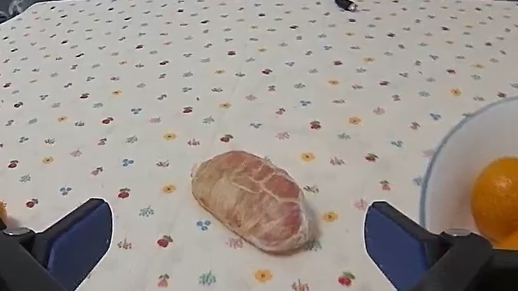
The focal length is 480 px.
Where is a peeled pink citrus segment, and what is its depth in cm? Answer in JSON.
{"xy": [254, 211], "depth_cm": 22.4}
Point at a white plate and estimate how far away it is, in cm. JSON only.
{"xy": [436, 182], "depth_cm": 19.2}
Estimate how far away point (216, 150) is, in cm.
29.0
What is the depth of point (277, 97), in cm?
33.6
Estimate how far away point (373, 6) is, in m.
0.470
